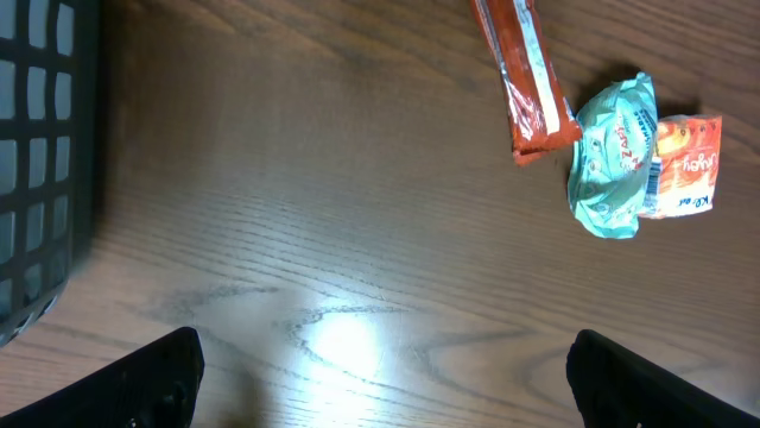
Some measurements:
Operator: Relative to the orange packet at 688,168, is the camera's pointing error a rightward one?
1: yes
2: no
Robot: 2: no
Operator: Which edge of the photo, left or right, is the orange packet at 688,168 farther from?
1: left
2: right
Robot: 1: left
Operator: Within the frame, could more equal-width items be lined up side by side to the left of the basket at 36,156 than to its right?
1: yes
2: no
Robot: 2: no
